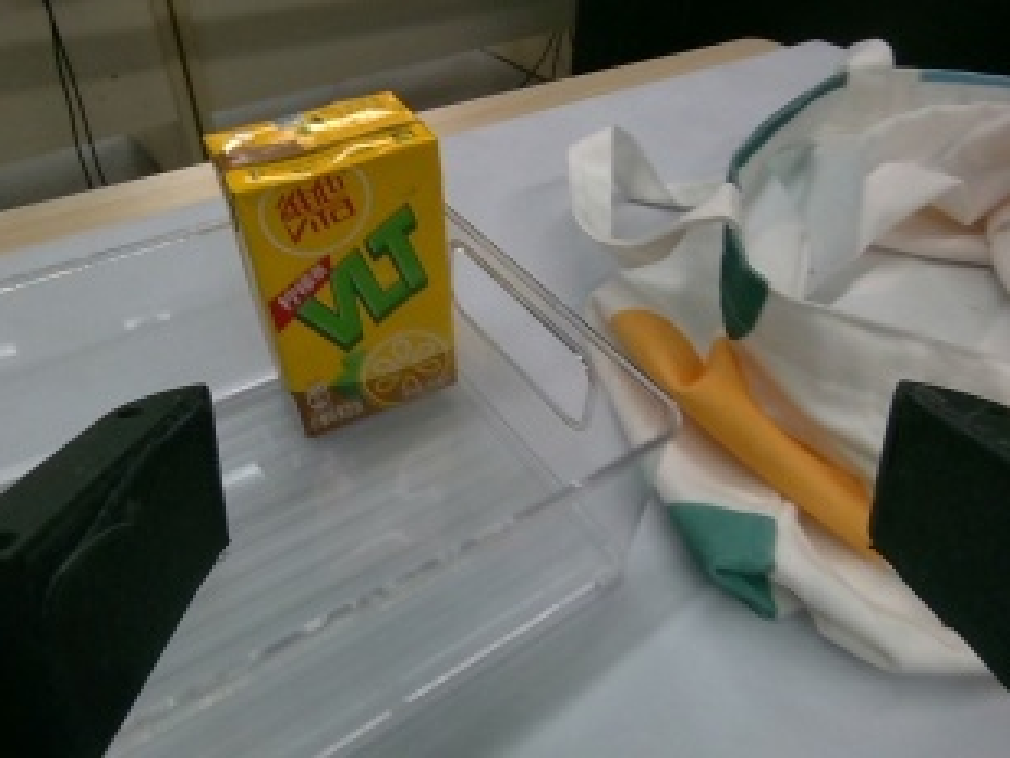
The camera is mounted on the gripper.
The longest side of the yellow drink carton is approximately 111 millimeters.
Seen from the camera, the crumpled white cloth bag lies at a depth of 380 millimeters.
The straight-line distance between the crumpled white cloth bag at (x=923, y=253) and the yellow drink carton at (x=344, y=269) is 324 millimeters.
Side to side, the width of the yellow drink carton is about 63 millimeters.
